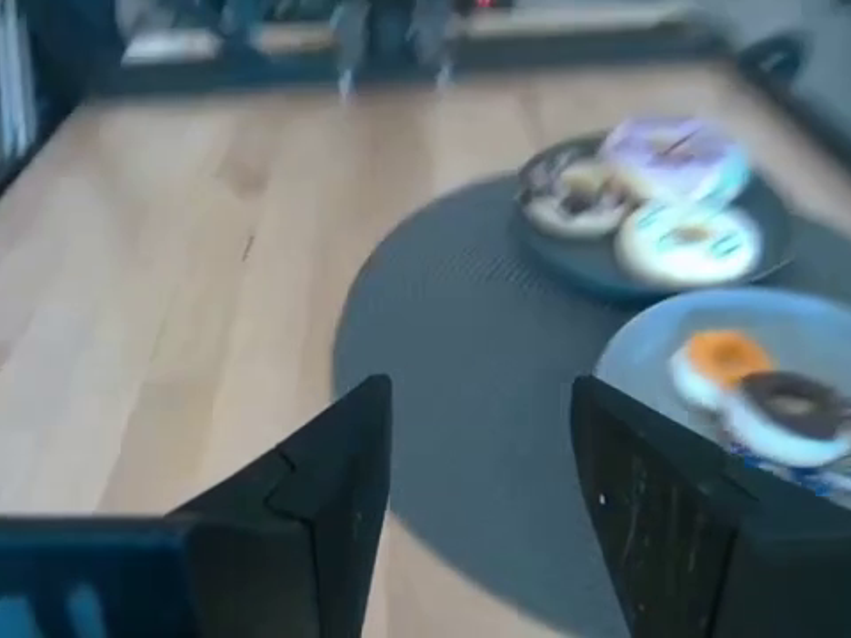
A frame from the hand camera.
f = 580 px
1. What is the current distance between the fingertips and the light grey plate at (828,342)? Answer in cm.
I estimate 30.2 cm.
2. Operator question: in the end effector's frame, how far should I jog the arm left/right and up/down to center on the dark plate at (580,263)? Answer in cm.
The sideways and vertical offset from the gripper's axis to the dark plate at (580,263) is 8.8 cm to the right and 4.6 cm down.
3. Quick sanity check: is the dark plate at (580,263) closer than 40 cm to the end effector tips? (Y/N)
Y
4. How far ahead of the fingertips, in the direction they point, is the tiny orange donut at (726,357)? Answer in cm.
Approx. 17.5 cm.
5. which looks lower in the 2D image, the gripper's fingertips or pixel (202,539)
In the 2D image, pixel (202,539) appears lower than the gripper's fingertips.
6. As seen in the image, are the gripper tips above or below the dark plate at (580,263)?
The gripper tips appear below the dark plate at (580,263) in the image.
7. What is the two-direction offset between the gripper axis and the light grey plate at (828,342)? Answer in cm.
The sideways and vertical offset from the gripper's axis to the light grey plate at (828,342) is 21.3 cm to the right and 7.1 cm down.
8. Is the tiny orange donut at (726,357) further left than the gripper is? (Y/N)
N
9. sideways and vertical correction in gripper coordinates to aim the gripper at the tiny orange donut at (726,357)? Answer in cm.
It's 14.1 cm to the right and 6.8 cm down.
